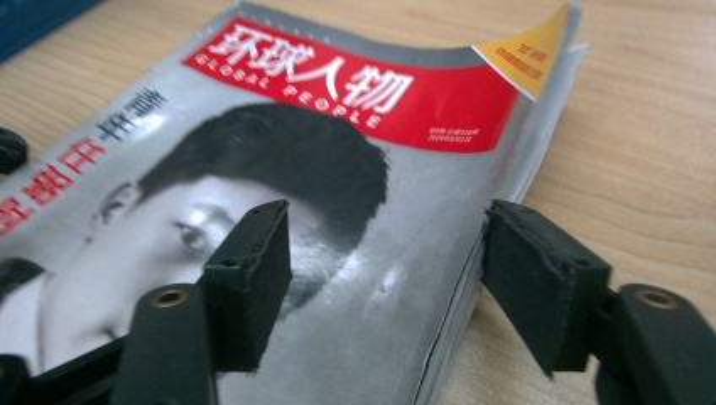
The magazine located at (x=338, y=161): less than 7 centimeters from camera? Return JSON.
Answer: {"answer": false}
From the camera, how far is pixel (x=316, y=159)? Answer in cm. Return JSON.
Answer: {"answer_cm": 15}
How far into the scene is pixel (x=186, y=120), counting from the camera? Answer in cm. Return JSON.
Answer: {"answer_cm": 18}
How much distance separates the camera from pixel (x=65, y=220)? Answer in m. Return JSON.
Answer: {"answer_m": 0.15}
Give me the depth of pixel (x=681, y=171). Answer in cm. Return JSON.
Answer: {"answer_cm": 14}
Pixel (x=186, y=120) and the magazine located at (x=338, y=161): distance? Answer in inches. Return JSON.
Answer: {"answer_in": 3}
